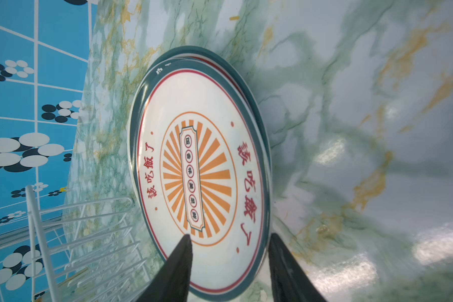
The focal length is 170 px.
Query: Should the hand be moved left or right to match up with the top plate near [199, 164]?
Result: Left
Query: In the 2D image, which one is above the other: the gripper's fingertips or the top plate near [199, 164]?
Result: The top plate near [199, 164]
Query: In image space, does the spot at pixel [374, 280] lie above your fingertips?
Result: No
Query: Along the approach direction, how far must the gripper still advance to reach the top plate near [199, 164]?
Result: Approximately 7.0 cm
